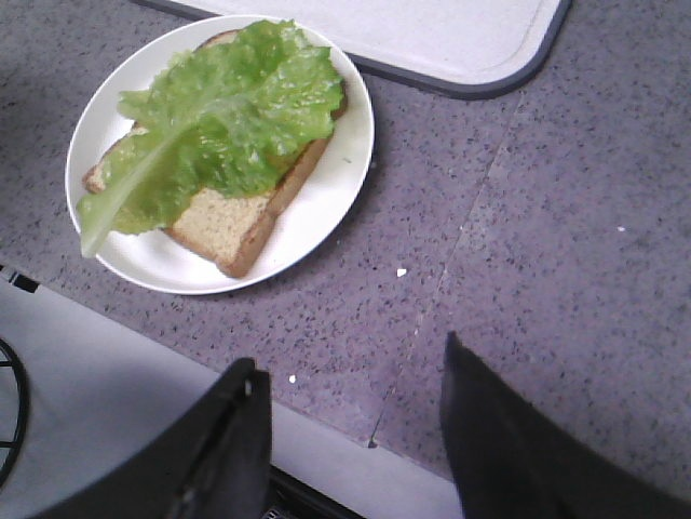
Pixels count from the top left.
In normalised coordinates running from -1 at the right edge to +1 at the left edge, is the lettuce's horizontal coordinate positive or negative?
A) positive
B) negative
A
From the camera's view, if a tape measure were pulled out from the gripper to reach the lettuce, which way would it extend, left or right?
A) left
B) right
A
